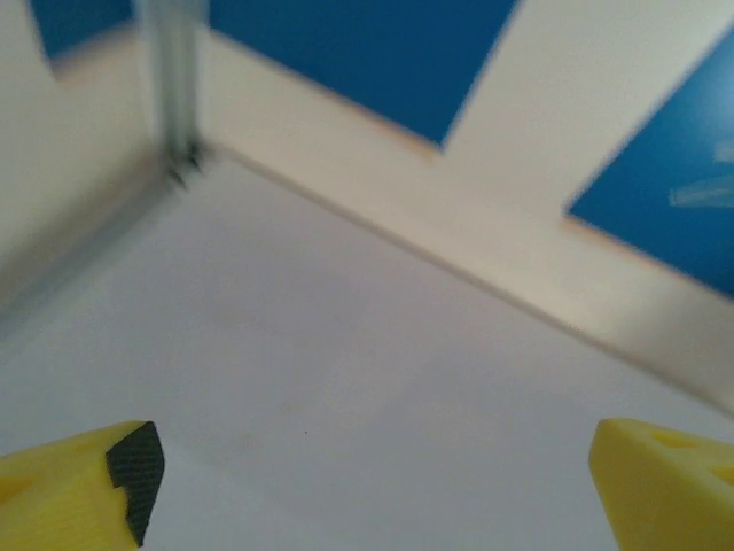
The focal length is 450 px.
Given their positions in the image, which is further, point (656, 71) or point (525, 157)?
point (525, 157)

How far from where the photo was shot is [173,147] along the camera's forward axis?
50.3 cm

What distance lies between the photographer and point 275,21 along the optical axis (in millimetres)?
390

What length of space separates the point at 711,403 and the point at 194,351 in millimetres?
555

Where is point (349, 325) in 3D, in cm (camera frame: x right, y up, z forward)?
(-1.7, -4.8, 43.0)

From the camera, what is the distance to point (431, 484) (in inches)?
14.36

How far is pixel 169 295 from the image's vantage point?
396mm

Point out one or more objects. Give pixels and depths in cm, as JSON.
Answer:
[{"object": "metal post", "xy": [172, 80], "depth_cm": 44.9}]

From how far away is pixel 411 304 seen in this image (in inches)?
18.31

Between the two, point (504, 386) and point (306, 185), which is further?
point (306, 185)

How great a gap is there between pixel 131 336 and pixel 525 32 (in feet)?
1.26

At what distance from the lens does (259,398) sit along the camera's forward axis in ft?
1.20

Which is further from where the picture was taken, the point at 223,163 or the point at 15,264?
the point at 223,163

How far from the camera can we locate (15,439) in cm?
30.4

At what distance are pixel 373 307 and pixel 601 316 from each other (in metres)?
0.25

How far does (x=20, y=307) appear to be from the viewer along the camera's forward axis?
0.35m

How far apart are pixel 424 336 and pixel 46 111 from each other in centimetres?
37.2

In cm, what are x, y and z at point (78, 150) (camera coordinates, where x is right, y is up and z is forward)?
(-25.6, 11.0, 39.6)
